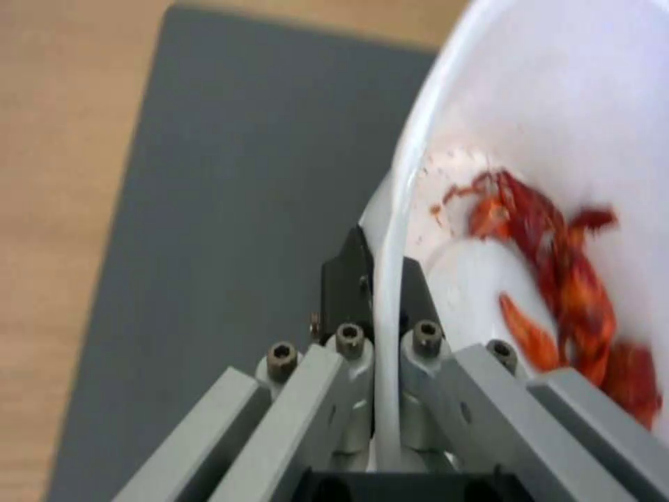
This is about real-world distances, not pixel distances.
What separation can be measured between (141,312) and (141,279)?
0.02 meters

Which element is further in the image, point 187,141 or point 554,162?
point 187,141

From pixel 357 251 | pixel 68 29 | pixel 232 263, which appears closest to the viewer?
pixel 357 251

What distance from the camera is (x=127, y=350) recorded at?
195mm

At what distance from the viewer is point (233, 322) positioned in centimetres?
21.2

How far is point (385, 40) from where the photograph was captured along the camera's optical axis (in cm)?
31.8

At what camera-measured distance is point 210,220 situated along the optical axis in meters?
0.23

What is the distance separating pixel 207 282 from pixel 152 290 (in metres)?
0.03

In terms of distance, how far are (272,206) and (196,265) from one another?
0.06 metres

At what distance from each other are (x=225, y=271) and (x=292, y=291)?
0.04 meters

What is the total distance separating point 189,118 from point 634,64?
272 mm

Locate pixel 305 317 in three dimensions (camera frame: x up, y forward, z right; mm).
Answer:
(-32, 221, -19)

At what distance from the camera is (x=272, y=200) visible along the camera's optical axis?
244mm

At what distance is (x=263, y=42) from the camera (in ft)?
0.96

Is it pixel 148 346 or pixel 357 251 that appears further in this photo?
pixel 148 346

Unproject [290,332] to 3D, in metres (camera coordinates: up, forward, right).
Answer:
(-0.038, 0.216, -0.029)

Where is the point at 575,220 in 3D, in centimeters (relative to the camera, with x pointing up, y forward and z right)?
(1.4, 20.0, 14.2)

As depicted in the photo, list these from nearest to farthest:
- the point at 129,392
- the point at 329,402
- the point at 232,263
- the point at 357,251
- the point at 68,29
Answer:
the point at 329,402 < the point at 357,251 < the point at 129,392 < the point at 232,263 < the point at 68,29

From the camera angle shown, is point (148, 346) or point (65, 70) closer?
point (148, 346)

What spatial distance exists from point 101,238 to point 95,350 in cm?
5.5

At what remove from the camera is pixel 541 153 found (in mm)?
200

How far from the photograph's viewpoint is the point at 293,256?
0.23 metres

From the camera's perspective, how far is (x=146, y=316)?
0.20 m
